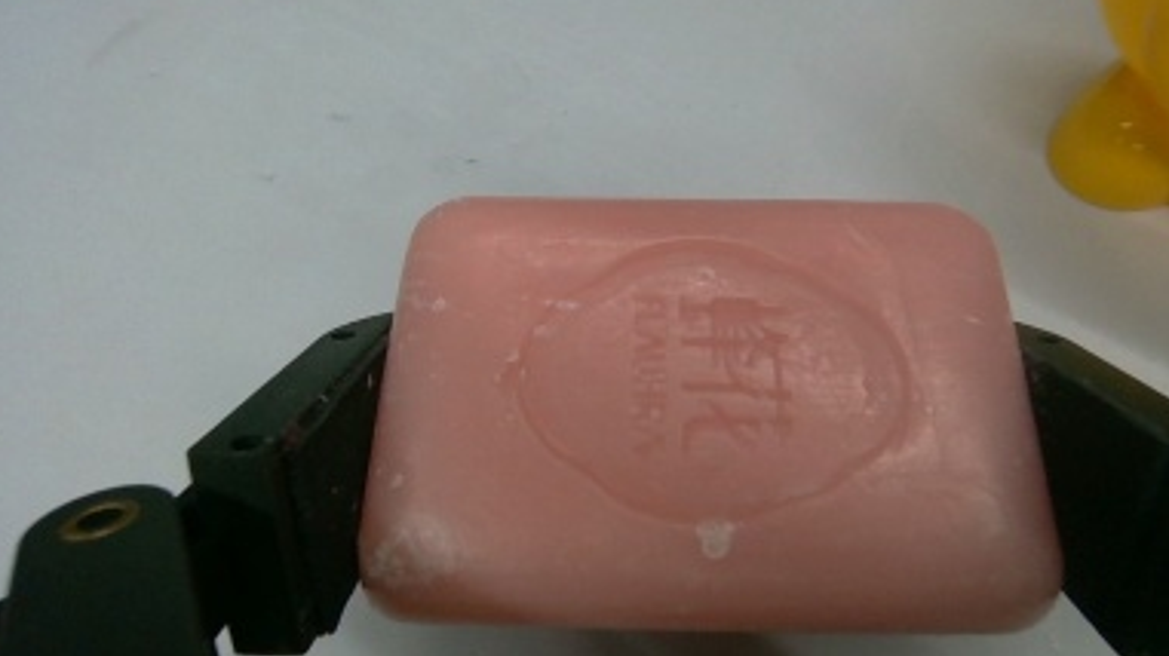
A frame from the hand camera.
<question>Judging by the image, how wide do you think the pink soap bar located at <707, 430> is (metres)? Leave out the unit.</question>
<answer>0.049</answer>
